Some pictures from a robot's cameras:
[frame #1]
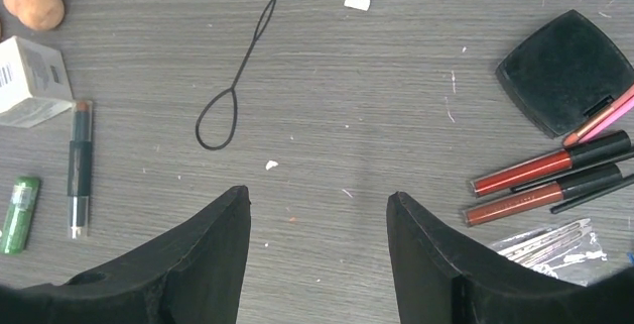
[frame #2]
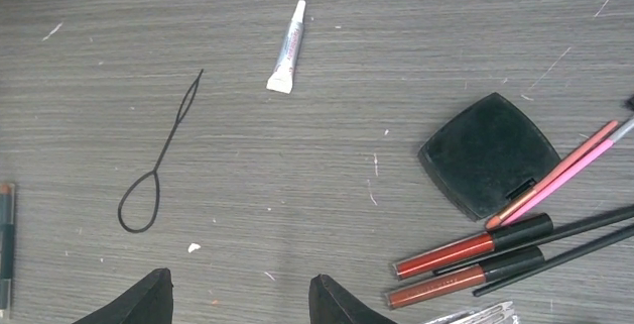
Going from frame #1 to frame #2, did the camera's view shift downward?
No

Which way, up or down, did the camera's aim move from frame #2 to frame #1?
Down

